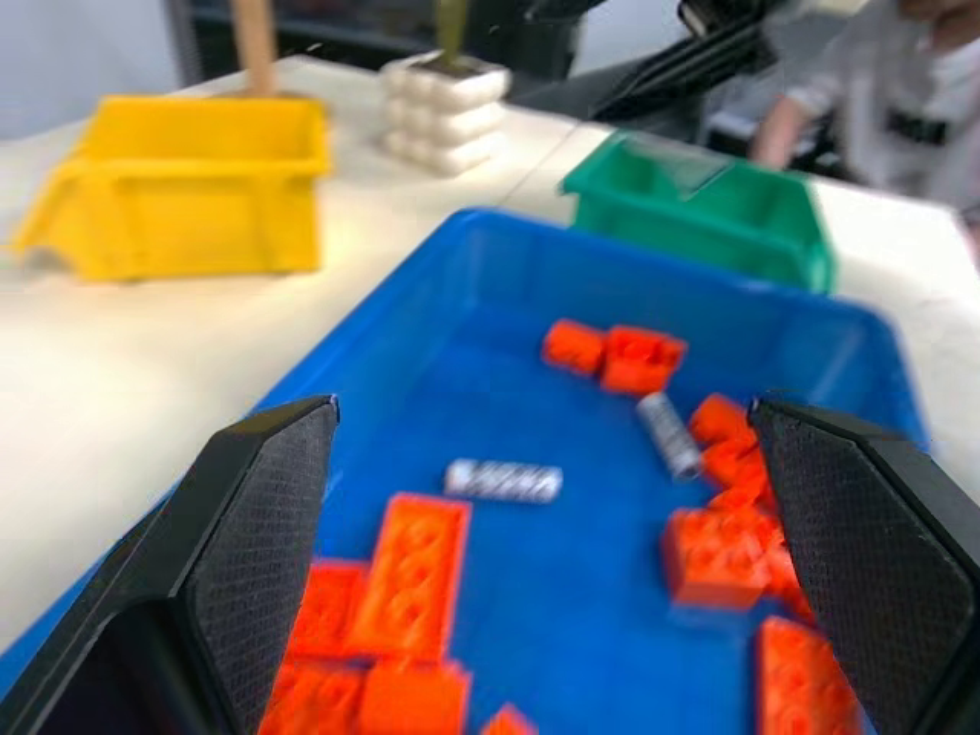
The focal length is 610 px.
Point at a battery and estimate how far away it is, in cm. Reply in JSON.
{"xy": [498, 481], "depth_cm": 24.6}
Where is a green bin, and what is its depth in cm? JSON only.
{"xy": [757, 210], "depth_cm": 42.7}
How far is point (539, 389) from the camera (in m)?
0.312
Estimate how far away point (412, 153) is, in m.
0.542
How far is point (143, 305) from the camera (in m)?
0.350
